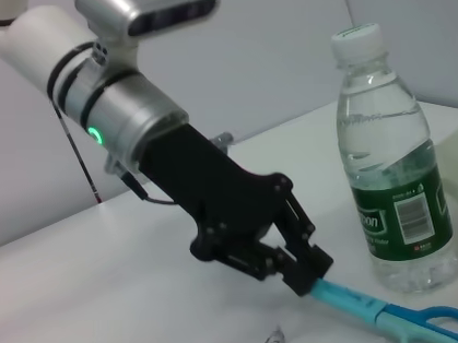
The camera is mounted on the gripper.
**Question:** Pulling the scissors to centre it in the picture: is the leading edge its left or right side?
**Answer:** left

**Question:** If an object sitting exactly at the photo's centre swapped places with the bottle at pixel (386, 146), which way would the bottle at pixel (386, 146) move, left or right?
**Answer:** left

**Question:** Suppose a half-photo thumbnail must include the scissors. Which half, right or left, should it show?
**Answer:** right

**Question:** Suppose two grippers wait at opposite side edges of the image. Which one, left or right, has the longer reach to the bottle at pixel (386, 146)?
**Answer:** left

